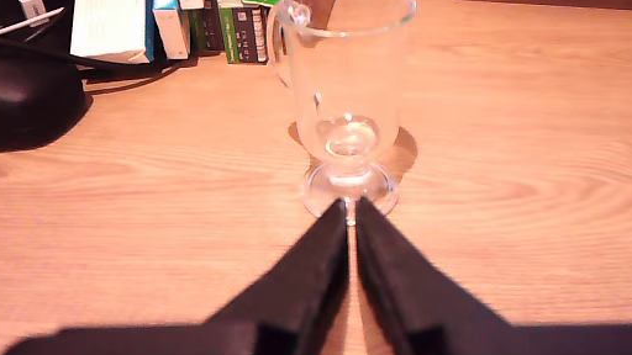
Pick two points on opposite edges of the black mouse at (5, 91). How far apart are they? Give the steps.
True size ≈ 6.2 cm
Edge pixels: (3, 53), (10, 149)
Apparent size = √((10 − 3)² + (149 − 53)²) = 96 px
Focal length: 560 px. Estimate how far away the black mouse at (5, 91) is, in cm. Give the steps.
Distance = focal length × true size ÷ apparent size = 560 × 6.2 ÷ 96 = 36.2 cm
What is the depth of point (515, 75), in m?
0.41
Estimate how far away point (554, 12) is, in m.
0.50
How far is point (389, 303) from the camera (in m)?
0.09
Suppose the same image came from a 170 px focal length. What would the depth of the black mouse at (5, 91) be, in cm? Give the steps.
Distance = focal length × true size ÷ apparent size = 170 × 6.2 ÷ 96 = 11.0 cm
